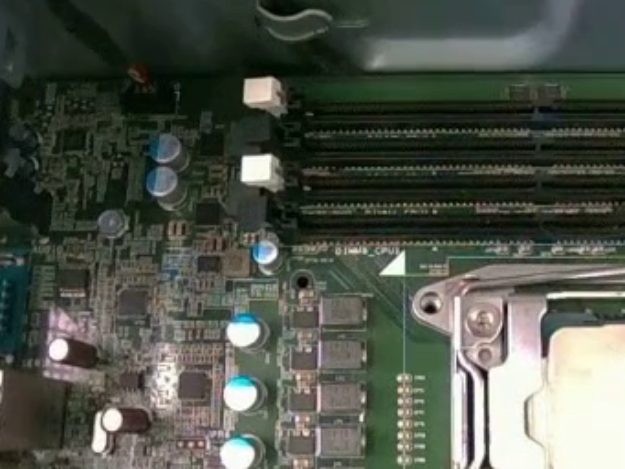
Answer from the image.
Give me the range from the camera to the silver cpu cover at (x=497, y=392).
I'd estimate 164 mm.
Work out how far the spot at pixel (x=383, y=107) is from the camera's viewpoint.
Somewhere near 190 mm.
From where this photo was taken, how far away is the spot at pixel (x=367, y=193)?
The depth is 184 mm.
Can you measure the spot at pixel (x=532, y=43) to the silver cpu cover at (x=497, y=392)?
Approximately 90 mm.
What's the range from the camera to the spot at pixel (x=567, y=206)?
I'd estimate 178 mm.
